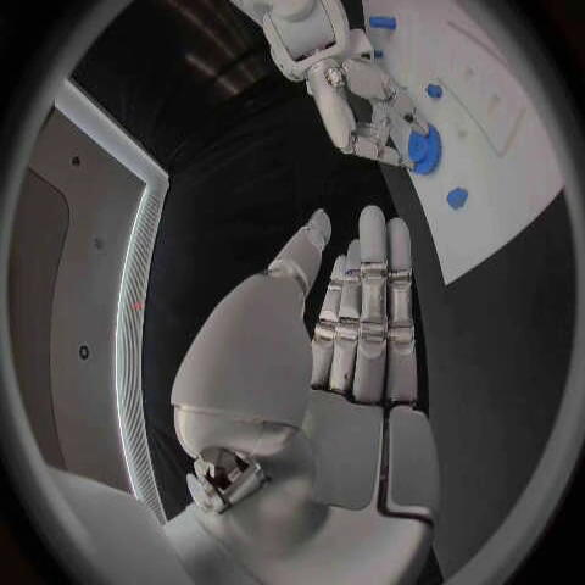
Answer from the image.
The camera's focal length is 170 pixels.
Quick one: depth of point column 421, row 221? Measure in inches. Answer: That's 10in.
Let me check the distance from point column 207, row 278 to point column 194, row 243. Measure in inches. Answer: Just about 11in.
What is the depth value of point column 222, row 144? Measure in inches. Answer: 45in, roughly.
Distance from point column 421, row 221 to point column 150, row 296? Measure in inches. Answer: Close to 64in.
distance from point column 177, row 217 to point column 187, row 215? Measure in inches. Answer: Roughly 6in.
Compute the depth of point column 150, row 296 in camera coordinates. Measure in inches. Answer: It's 41in away.
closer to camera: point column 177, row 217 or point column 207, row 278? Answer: Going with point column 207, row 278.
